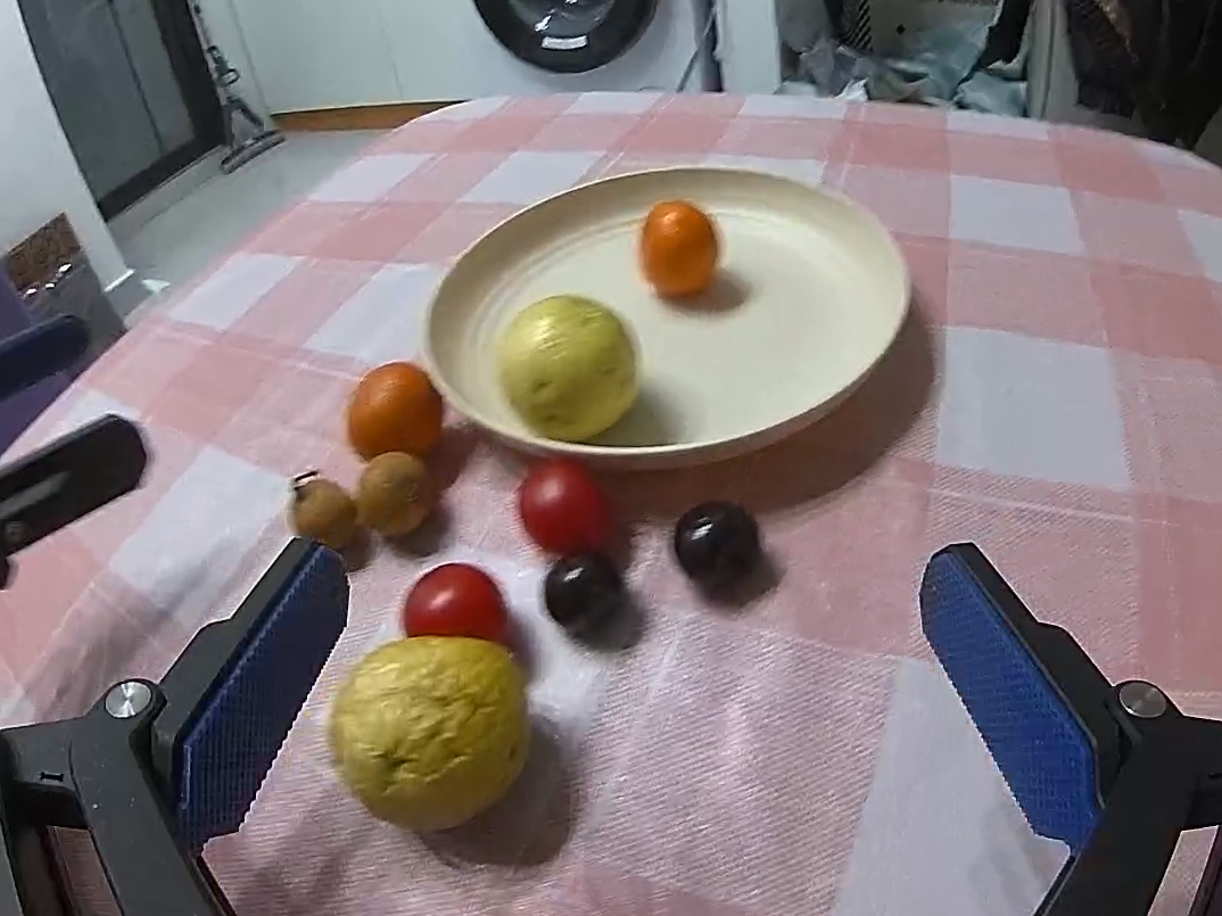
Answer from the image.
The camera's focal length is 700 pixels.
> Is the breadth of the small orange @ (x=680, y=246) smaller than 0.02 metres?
No.
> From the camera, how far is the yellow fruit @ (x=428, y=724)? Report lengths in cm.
About 13.0 centimetres.
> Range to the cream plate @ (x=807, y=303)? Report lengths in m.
About 0.285 metres.
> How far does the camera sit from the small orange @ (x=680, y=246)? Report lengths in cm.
About 28.4 centimetres.
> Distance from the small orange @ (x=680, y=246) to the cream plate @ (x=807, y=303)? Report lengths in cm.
About 5.8 centimetres.
